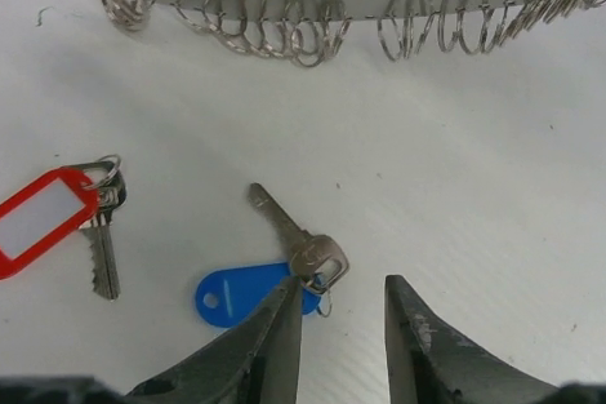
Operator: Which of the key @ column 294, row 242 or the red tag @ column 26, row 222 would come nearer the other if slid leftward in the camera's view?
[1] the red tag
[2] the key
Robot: 2
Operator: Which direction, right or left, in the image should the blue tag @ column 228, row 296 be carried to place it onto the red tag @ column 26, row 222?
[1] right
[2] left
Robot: 2
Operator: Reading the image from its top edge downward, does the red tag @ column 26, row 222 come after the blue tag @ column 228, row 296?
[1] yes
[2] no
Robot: 2
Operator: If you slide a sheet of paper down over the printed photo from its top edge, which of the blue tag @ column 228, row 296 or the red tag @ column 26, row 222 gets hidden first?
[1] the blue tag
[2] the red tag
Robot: 2
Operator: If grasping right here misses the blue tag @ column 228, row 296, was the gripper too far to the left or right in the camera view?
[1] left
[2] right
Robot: 2
